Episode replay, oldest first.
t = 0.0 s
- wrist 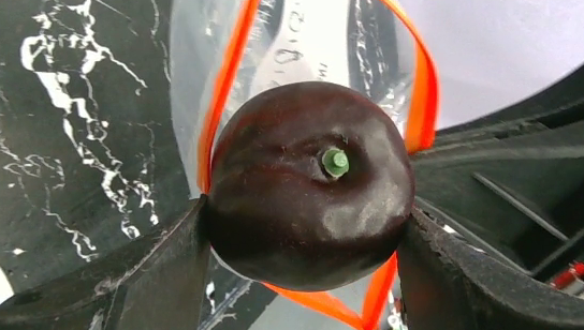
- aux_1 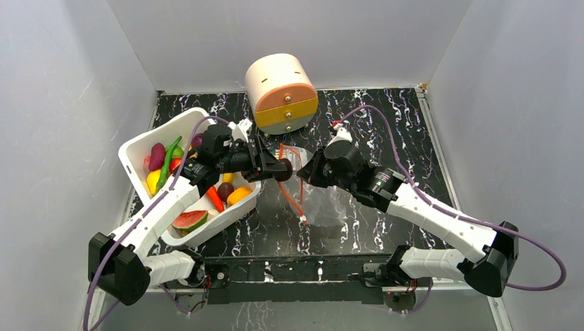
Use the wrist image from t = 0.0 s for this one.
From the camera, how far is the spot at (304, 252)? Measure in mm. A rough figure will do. Depth: 116mm.
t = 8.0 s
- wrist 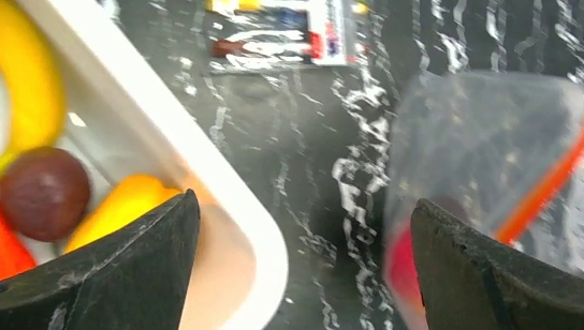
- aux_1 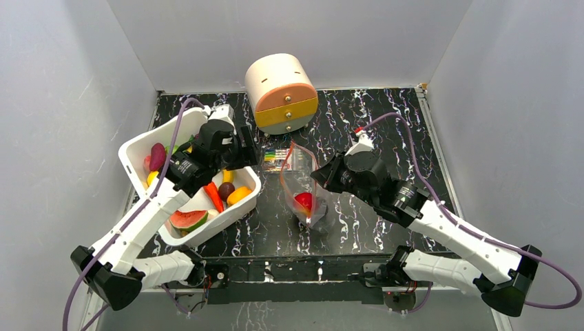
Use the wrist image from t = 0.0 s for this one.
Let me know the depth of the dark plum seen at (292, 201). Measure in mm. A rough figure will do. Somewhere near 116mm.
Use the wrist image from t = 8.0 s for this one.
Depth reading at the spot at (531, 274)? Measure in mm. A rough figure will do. Approximately 84mm.
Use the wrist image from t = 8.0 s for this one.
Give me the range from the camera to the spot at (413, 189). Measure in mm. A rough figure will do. 439mm, roughly.
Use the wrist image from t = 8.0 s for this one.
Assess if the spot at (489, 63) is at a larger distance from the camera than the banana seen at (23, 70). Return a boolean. True
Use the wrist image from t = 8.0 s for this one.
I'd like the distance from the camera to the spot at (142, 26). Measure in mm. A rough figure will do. Approximately 359mm.
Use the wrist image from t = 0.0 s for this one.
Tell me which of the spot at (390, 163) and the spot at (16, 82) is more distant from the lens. That's the spot at (16, 82).
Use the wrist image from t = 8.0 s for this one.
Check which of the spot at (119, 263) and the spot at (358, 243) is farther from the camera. The spot at (358, 243), by depth.
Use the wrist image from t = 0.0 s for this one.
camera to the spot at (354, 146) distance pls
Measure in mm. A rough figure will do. It's about 123mm away.
